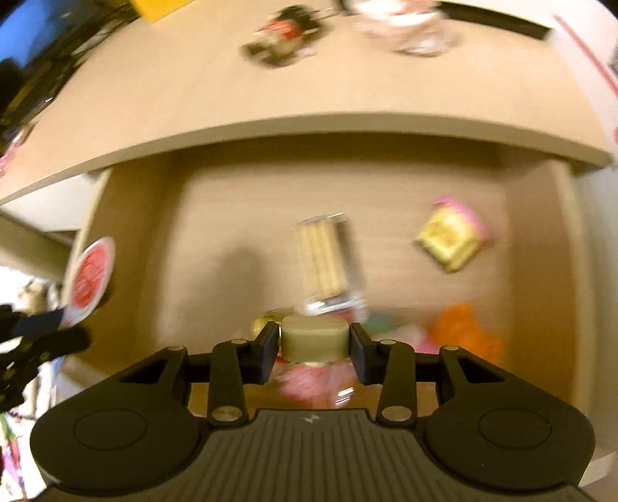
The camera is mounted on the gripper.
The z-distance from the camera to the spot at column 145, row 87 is 22.8 cm.
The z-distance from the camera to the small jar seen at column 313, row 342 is 11.7 cm.
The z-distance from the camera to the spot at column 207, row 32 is 24.3 cm.
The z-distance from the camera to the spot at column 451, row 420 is 5.0 cm.
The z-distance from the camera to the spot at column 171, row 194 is 31.4 cm.
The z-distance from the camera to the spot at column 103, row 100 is 25.4 cm.
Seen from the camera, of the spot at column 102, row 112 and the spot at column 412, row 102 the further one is the spot at column 102, row 112.
